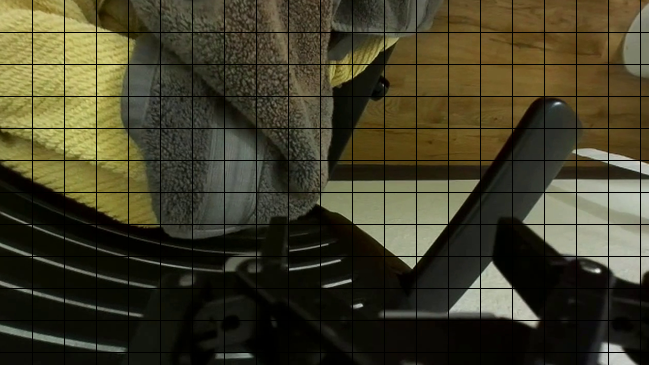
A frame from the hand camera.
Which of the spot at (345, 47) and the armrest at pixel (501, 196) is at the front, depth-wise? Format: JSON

{"result": "armrest at pixel (501, 196)"}

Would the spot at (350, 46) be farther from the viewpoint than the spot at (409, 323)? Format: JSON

{"result": true}

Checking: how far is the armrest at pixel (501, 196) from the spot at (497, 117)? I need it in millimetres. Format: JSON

{"result_mm": 992}

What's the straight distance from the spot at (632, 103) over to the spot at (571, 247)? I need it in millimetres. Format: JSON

{"result_mm": 959}

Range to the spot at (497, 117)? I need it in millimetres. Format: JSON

{"result_mm": 1198}

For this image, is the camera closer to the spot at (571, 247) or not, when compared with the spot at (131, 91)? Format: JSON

{"result": false}

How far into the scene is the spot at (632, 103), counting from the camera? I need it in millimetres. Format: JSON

{"result_mm": 1359}

